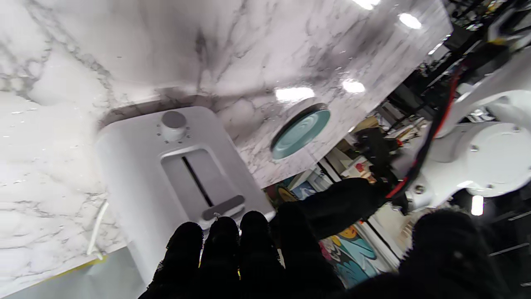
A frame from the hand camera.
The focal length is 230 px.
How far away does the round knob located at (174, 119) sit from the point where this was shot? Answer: 22.4 cm
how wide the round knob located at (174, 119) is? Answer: 2.2 cm
